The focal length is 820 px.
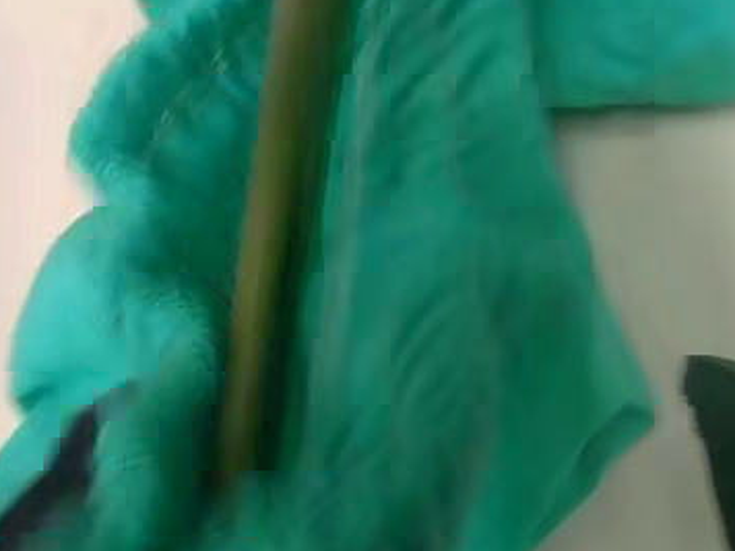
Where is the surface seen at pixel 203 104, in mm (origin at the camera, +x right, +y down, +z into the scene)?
(-21, -22, 108)

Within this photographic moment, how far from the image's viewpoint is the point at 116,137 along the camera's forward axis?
0.108 m

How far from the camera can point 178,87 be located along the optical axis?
0.109 meters

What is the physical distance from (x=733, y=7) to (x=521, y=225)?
6.9cm

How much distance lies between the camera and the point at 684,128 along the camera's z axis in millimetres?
164

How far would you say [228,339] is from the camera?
0.086m

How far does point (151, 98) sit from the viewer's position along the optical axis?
0.109 metres

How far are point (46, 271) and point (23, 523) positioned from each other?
0.056 metres

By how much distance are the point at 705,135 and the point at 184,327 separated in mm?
120

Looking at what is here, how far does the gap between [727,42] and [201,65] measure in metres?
0.099

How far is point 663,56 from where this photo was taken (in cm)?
15.5

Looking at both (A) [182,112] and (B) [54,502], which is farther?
(A) [182,112]

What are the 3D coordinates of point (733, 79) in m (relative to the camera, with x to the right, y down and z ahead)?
(0.069, -0.037, 0.152)

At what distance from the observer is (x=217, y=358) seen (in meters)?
0.084

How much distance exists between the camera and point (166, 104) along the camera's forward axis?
0.356ft

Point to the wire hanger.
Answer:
[283,161]
